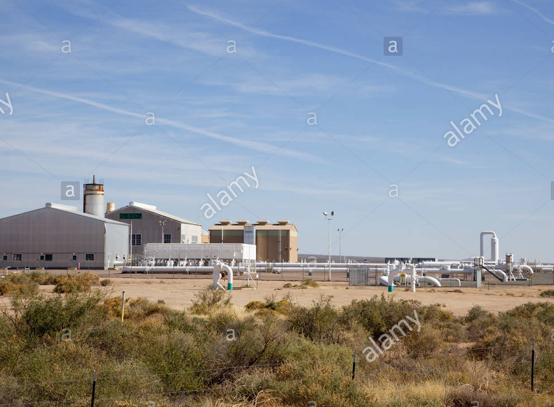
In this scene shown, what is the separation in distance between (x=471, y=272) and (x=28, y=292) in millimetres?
51960

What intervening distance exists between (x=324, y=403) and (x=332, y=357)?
3319 millimetres

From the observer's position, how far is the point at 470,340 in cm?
2239

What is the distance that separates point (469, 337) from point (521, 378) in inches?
311

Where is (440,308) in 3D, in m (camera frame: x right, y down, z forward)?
(9.25, 5.94, 35.02)

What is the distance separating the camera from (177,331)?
16167 millimetres

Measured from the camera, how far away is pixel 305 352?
49.6 ft

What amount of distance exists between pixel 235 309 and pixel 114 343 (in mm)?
13490

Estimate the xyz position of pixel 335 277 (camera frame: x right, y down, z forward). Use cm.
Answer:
(721, 916, 7691)

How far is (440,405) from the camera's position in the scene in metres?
11.6

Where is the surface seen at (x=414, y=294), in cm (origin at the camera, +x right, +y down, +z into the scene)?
(1046, 690, 4706)

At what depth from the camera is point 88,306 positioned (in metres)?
17.8

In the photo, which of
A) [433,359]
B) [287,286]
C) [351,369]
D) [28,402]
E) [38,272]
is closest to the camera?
[28,402]

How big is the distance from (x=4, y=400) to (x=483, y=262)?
2731 inches

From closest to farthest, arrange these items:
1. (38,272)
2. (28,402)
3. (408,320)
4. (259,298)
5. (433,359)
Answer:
(28,402) < (433,359) < (408,320) < (259,298) < (38,272)

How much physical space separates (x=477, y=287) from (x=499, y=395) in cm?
4660

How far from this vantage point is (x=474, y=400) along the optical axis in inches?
499

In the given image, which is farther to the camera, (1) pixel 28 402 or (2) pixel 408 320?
(2) pixel 408 320

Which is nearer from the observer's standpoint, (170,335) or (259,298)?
(170,335)

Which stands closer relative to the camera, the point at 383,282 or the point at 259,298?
the point at 259,298

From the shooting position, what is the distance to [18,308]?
17019 millimetres

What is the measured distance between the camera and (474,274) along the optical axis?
220 feet

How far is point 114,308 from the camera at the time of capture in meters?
26.2
